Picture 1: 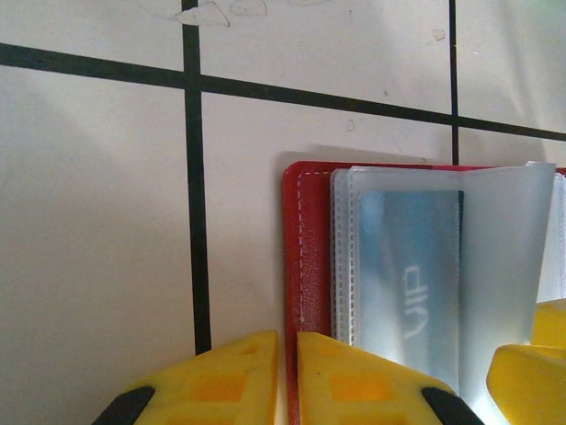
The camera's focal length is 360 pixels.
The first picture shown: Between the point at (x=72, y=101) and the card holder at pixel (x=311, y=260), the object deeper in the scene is the card holder at pixel (x=311, y=260).
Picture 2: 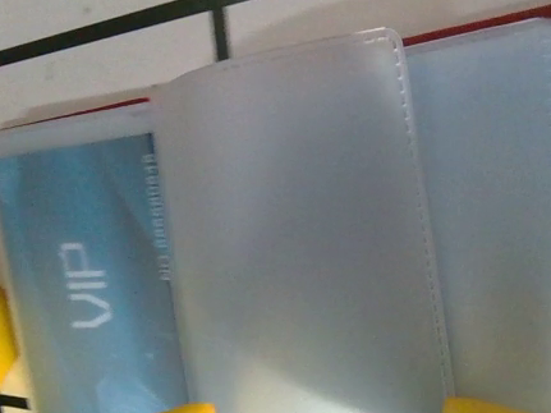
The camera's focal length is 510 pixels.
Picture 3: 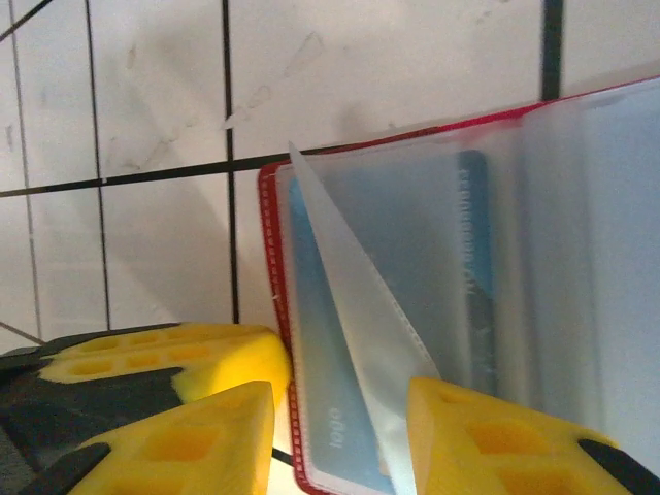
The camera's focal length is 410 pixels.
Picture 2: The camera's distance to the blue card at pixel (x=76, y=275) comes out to 11.9cm.
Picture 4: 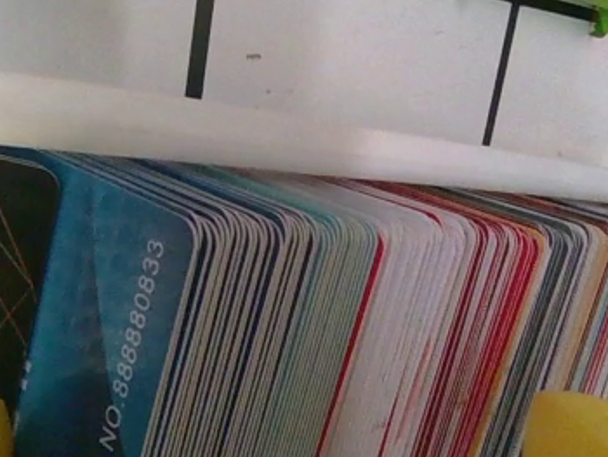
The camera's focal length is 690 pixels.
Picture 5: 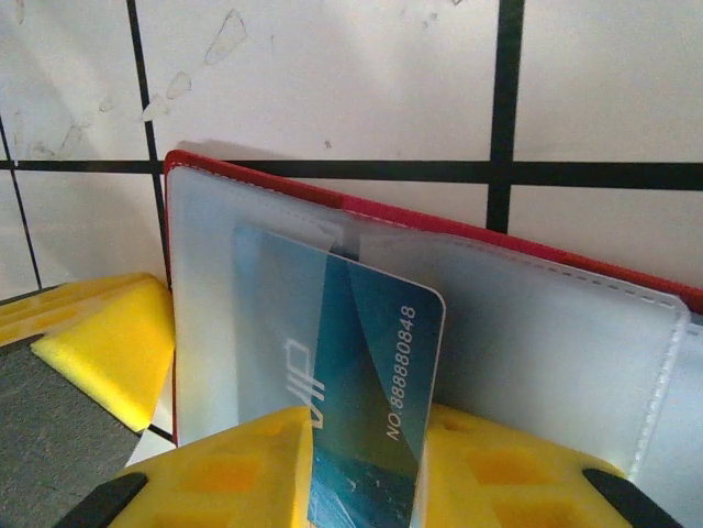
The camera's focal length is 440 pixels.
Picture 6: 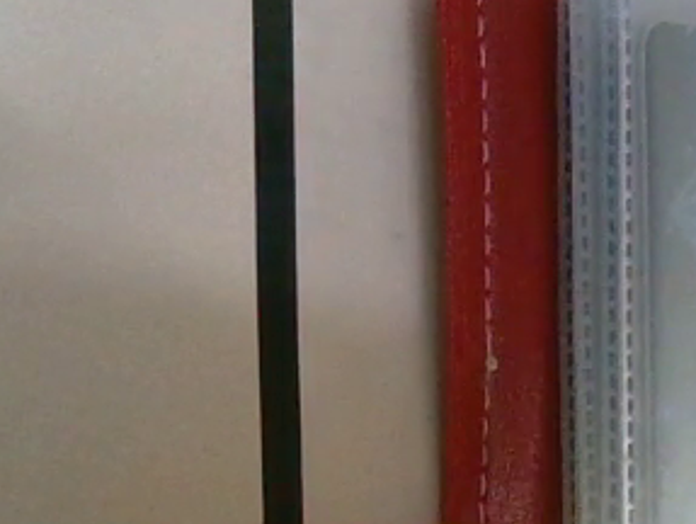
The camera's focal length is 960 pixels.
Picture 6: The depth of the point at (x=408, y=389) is 9.5cm.
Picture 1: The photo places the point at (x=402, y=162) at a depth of 12.0cm.
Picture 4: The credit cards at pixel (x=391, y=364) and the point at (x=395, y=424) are 1.1cm apart.
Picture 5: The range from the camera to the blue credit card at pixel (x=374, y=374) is 7.8cm.
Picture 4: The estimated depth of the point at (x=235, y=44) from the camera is 13.7cm.
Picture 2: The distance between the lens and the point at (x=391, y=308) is 8.6cm.
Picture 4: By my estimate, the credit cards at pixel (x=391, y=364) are 10.6cm from the camera.
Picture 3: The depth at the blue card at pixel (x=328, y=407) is 11.1cm.
